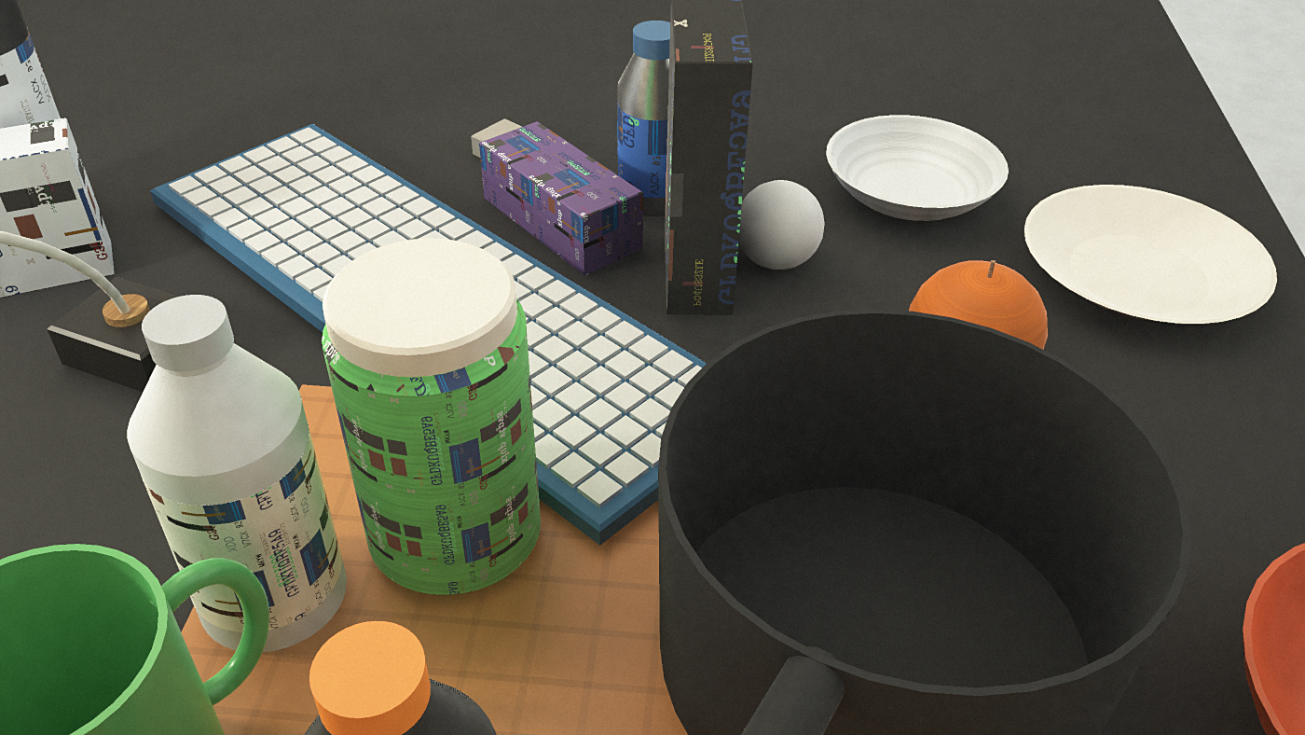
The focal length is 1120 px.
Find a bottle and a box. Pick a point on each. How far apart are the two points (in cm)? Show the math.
Bottle: pixel (235, 473), depth ~ 43.1 cm
Box: pixel (562, 197), depth ~ 70.9 cm
Offset across the image ~ 18.0 cm
Depth offset = 70.9 - 43.1 = 27.8 cm
Straight-line distance = sqrt(offset across the image**2 + depth offset**2) = sqrt(18.0**2 + 27.8**2) = 33.1 cm
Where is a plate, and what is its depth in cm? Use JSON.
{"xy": [1150, 254], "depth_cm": 74.4}
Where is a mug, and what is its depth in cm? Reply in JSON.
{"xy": [104, 639], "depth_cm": 44.0}
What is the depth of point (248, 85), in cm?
91.1
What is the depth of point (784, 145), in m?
0.852
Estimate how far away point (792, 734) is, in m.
0.342
